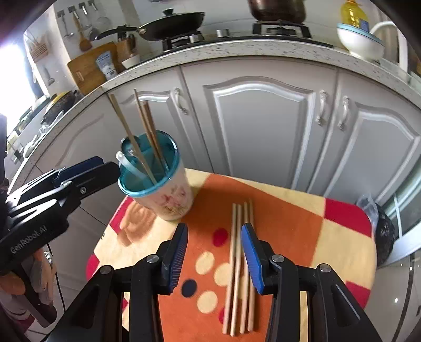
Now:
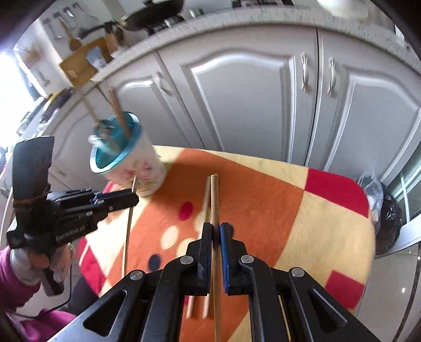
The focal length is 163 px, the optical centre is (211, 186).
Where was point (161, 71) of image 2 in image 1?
[181, 89]
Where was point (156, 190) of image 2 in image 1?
[184, 214]
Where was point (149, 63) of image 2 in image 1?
[170, 78]
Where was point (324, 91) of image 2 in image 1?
[335, 125]
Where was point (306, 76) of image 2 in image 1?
[322, 110]
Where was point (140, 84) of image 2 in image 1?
[156, 98]
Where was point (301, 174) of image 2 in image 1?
[319, 203]
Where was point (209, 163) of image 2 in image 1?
[238, 191]
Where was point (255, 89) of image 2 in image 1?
[273, 118]
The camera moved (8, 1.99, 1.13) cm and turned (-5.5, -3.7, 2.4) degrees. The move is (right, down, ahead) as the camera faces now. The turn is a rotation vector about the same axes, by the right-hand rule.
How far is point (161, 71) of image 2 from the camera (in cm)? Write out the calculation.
In image 1: (181, 89)
Lens distortion: too large to triangulate
Estimated depth ≈ 41.6 cm
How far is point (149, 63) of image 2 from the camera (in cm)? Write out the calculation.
In image 1: (170, 78)
Lens distortion: too large to triangulate
Estimated depth ≈ 38.7 cm
